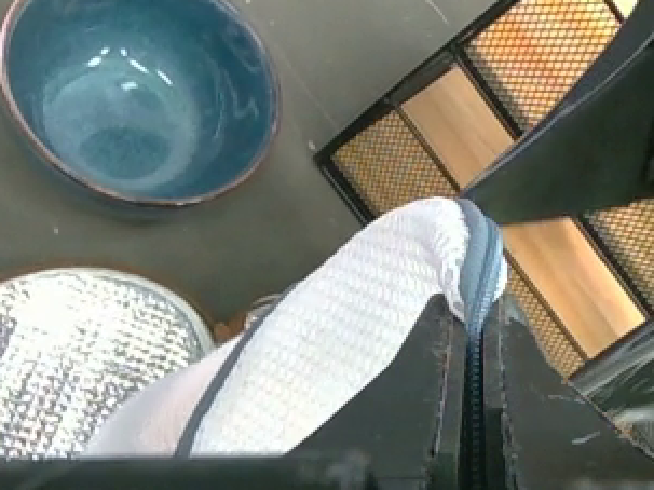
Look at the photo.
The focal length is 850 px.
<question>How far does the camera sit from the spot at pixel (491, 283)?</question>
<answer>Looking through the camera, the spot at pixel (491, 283) is about 13.8 centimeters away.</answer>
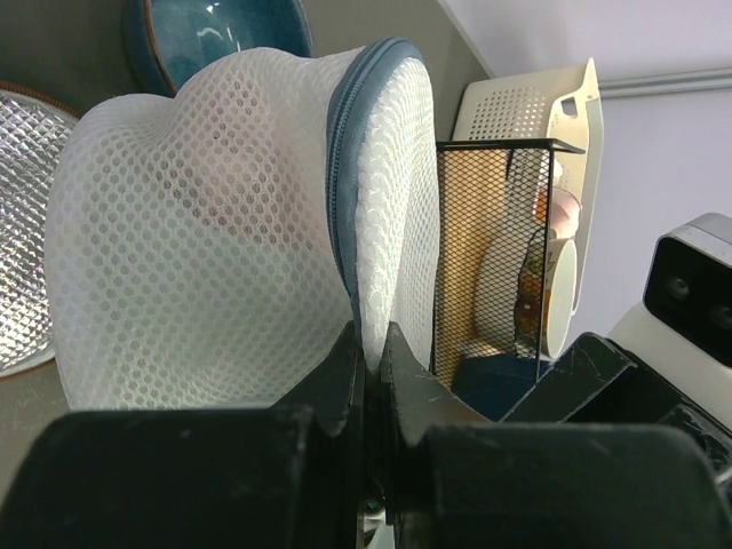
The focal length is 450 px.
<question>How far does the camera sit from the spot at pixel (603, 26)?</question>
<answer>Looking through the camera, the spot at pixel (603, 26) is about 71.2 centimeters away.</answer>
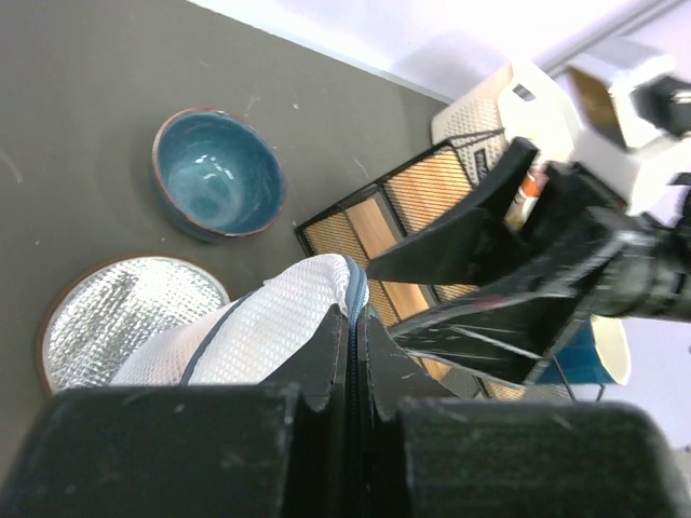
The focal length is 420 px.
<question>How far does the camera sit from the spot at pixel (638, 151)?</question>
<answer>Looking through the camera, the spot at pixel (638, 151) is about 18.8 centimeters away.</answer>
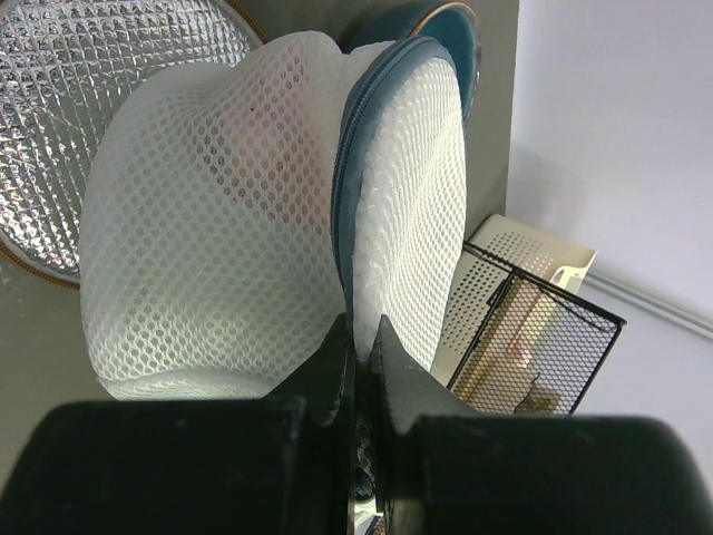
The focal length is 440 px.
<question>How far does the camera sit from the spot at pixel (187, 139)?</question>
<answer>Looking through the camera, the spot at pixel (187, 139) is about 14.0 centimeters away.</answer>
